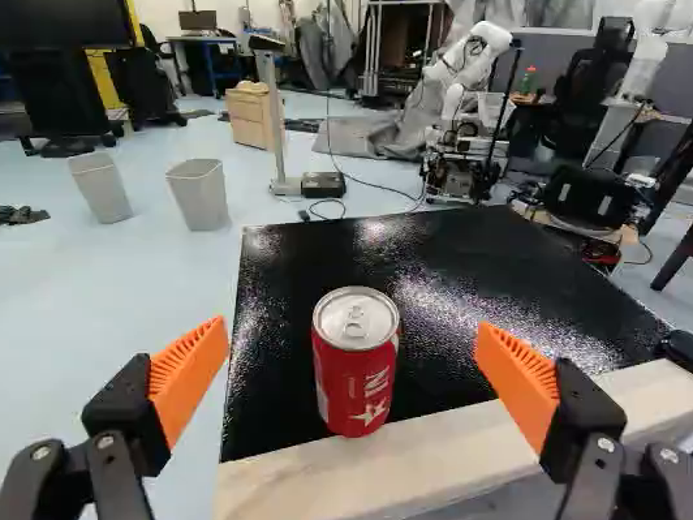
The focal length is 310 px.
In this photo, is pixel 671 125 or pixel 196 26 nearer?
pixel 671 125

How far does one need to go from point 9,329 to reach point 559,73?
4047mm

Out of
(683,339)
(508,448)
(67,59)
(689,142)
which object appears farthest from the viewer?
(67,59)

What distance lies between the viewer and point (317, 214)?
2260 mm

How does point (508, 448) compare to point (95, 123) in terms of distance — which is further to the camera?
point (95, 123)

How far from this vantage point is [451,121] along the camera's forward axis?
87.05 inches

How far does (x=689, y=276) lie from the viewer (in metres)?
1.687

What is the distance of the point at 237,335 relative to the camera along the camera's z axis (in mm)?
325

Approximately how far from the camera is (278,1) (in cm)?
671.1

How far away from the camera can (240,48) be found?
19.445 feet

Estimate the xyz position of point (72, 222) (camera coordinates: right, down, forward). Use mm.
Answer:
(-1823, -252, 2097)

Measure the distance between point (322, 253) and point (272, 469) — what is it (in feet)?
0.888

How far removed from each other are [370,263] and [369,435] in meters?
0.224

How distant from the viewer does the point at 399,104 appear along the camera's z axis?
5.267 meters

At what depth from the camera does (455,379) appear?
0.278 m

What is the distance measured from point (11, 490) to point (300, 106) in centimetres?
599.6

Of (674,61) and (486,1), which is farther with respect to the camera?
(486,1)

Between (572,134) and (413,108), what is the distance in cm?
143.0

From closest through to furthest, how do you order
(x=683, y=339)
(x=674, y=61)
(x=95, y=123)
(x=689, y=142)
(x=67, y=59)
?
1. (x=683, y=339)
2. (x=689, y=142)
3. (x=674, y=61)
4. (x=67, y=59)
5. (x=95, y=123)

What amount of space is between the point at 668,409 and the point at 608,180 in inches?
54.19

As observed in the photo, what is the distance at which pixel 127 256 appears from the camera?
5.880 feet

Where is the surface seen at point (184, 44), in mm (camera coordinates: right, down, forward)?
(-3012, -4002, 5802)

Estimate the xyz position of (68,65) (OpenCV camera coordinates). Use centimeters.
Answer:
(-257.0, -179.6, 286.6)
